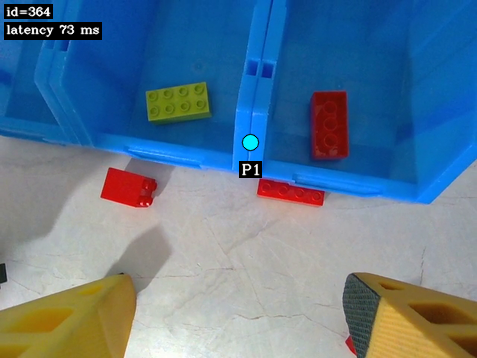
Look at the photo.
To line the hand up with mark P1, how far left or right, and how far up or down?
Right 0.9 centimeters and up 0.0 centimeters.
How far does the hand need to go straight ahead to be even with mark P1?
14.4 centimeters.
